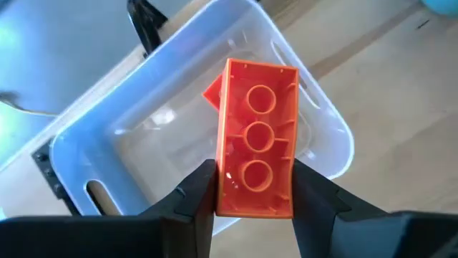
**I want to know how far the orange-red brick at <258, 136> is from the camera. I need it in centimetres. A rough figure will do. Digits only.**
10

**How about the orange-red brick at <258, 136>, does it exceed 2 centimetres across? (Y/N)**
Y

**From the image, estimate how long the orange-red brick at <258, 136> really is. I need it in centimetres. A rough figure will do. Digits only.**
6

